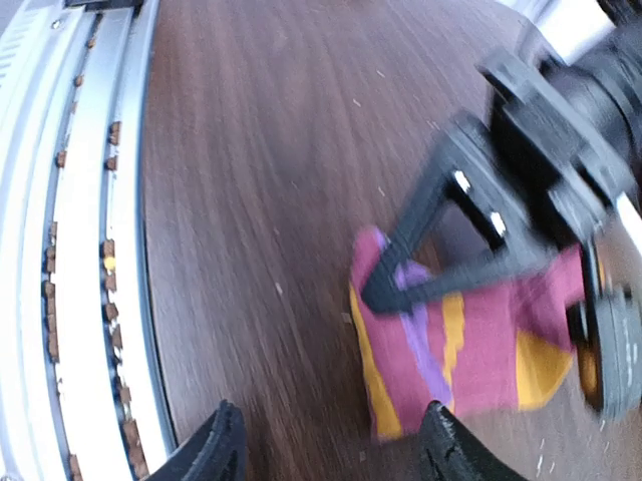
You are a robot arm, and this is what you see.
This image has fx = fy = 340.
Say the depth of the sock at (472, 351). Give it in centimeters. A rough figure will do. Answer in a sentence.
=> The camera is separated from the sock at (472, 351) by 16 cm.
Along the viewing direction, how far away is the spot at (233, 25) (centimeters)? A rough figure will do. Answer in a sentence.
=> Measured from the camera, the spot at (233, 25) is 21 cm away.
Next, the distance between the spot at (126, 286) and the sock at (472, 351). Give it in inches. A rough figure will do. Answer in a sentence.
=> The Euclidean distance from the spot at (126, 286) to the sock at (472, 351) measures 7 in.
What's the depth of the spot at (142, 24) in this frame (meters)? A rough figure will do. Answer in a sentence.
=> The z-distance from the camera to the spot at (142, 24) is 0.19 m.
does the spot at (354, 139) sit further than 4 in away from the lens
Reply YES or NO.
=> YES.
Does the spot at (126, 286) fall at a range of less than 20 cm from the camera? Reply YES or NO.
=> YES.
